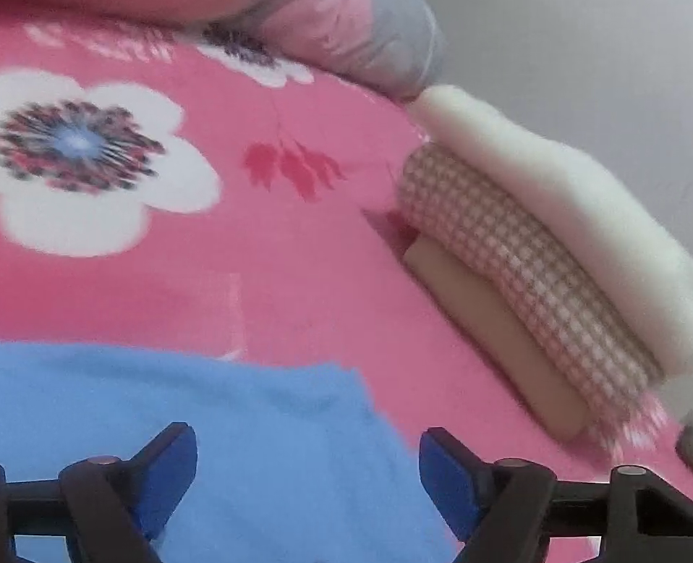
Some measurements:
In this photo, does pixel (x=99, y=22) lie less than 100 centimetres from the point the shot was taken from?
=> yes
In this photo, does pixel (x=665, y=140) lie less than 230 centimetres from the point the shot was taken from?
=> yes
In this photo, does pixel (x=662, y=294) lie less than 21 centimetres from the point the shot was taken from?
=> no
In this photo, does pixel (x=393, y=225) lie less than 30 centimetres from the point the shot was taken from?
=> no
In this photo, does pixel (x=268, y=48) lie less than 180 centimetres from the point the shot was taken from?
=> yes
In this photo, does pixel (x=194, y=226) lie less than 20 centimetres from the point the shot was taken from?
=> no
